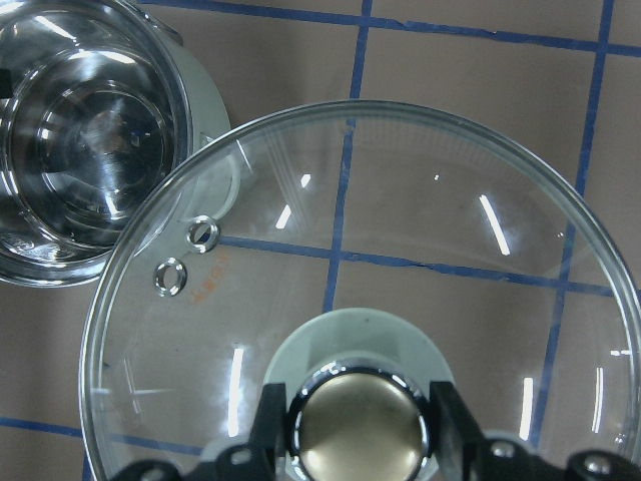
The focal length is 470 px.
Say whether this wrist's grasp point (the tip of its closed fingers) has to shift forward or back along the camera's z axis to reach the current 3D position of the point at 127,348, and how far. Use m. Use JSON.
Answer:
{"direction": "forward", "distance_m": 0.060}

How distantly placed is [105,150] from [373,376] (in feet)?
1.320

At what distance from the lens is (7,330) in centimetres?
51.8

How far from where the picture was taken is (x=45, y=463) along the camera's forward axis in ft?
1.728

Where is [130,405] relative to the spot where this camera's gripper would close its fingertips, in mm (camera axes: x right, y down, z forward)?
(-102, 19, 58)

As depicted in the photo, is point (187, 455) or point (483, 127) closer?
point (483, 127)

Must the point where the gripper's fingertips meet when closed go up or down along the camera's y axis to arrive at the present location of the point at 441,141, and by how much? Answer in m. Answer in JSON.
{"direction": "up", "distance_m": 0.103}

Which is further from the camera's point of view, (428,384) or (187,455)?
(187,455)

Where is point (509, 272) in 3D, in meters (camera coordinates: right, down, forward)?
(0.191, 0.032, 0.476)

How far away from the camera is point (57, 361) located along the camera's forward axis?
516mm

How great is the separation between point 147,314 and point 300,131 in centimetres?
11.6

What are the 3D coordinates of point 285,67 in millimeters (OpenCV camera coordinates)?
(-37, -176, 475)

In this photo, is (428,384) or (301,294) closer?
(428,384)

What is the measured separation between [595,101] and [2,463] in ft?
2.471

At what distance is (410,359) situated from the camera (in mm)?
161

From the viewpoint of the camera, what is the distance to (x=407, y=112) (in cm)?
20.7

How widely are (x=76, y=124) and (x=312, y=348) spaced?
1.310 ft

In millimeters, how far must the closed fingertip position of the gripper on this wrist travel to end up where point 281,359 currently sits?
31

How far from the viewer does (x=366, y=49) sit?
18.44 inches

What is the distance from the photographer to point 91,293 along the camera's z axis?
508mm

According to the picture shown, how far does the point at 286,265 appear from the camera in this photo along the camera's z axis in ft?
1.488

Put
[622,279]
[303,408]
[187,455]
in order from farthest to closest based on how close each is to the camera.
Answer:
[187,455] → [622,279] → [303,408]

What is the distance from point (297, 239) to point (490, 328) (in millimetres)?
221

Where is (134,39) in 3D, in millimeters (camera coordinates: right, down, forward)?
(-146, -156, 360)

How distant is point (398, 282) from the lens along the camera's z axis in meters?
0.485

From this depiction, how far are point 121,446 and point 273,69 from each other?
37.9cm

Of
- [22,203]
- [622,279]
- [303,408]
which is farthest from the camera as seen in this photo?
[22,203]
